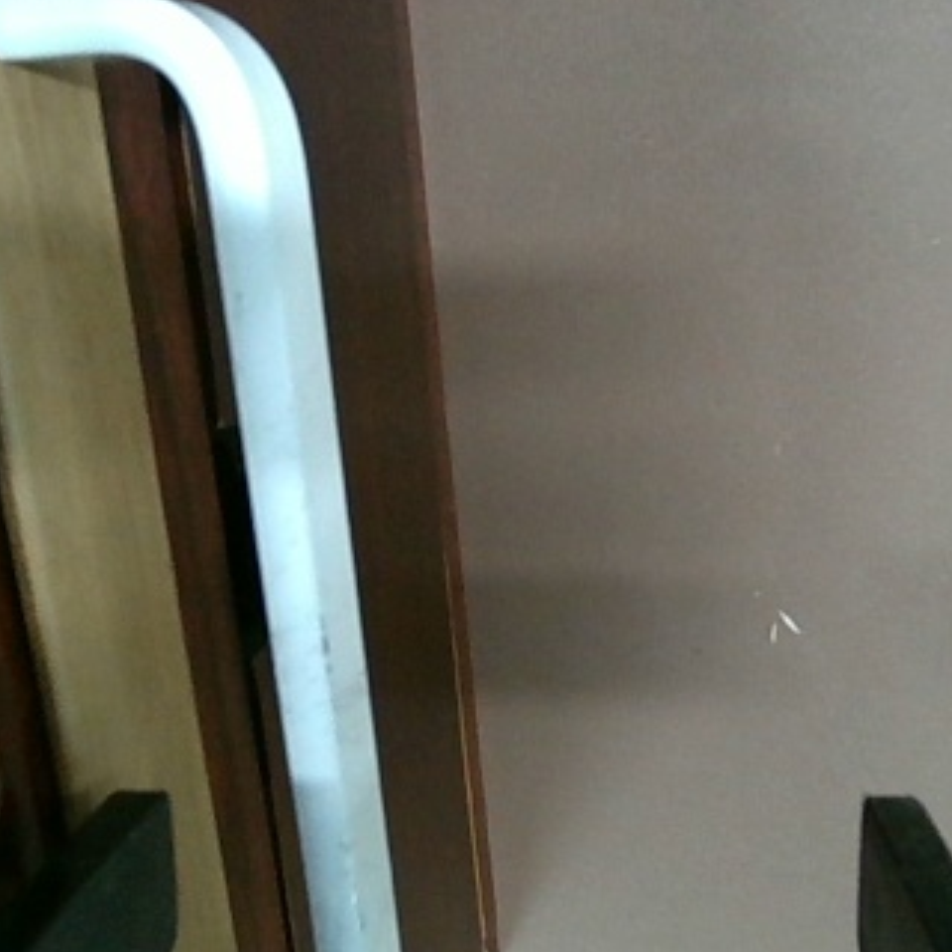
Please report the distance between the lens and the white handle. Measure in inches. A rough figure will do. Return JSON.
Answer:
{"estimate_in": 5}
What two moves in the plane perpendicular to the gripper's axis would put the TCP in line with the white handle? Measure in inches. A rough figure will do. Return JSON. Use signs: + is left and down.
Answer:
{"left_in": 1, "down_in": -4}
